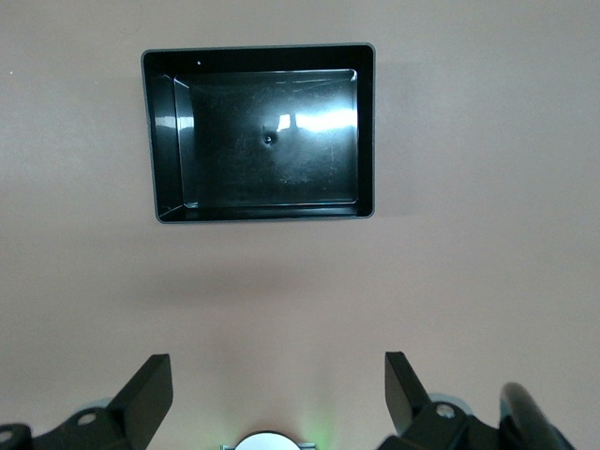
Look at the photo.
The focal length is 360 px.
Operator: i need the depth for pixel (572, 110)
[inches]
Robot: 23 inches
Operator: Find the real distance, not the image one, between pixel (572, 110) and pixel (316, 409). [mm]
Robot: 696 millimeters
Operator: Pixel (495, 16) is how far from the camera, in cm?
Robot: 57 centimeters
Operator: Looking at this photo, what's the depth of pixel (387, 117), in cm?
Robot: 60 centimeters
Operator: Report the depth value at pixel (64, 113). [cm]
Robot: 61 centimeters
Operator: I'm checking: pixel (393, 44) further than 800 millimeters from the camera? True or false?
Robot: false
